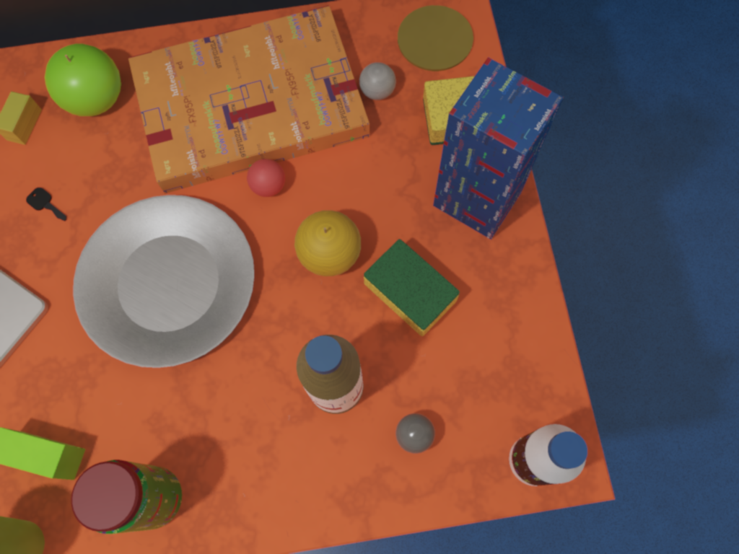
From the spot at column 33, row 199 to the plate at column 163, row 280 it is 7.4 in.
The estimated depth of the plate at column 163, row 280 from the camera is 30.8 in.
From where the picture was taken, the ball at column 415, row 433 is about 27.3 in away.
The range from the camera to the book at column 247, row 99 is 32.3 in.
